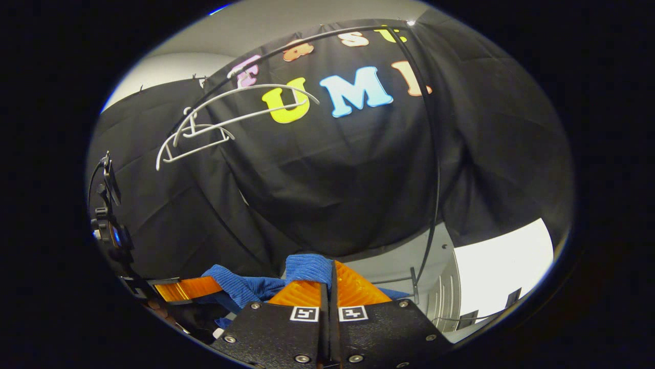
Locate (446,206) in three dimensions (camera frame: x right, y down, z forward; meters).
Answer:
(0.910, 0.155, 1.023)

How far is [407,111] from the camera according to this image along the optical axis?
0.737 meters

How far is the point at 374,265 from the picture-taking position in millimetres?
1107

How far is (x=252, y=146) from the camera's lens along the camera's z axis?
3.208 feet

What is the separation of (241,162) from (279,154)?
32.4 centimetres

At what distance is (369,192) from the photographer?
3.263 feet

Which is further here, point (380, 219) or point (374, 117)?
point (380, 219)

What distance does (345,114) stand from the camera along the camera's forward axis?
810mm

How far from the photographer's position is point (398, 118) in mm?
763

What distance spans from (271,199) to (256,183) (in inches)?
6.48

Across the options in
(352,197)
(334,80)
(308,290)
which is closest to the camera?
(308,290)

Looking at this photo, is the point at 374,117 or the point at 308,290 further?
the point at 374,117

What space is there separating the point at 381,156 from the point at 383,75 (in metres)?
0.545

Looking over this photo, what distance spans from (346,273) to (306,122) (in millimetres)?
908

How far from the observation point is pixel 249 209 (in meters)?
1.156

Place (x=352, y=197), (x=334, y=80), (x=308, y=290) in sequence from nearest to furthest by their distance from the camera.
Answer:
(x=308, y=290) → (x=334, y=80) → (x=352, y=197)

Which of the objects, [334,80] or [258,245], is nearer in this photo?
[334,80]

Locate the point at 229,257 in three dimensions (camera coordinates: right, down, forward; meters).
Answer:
(-0.686, 0.538, 0.883)

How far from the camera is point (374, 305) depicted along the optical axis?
0.065 meters

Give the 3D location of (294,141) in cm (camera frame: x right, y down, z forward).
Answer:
(-20.4, -31.7, 91.6)

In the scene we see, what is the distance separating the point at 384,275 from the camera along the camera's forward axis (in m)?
0.975

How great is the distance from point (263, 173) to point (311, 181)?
1.105ft

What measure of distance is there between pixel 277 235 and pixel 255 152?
76.9 centimetres
